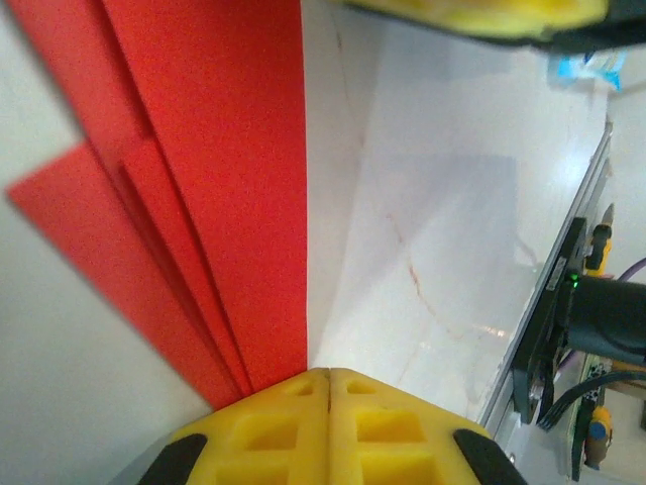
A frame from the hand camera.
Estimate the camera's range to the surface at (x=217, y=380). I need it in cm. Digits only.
7.3
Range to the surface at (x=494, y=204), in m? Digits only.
0.182
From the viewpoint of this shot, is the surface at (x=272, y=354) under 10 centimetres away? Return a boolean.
True
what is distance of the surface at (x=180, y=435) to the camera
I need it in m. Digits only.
0.065
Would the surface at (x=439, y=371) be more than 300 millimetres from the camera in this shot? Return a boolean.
False
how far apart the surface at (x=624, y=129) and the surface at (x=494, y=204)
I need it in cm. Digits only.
46.0
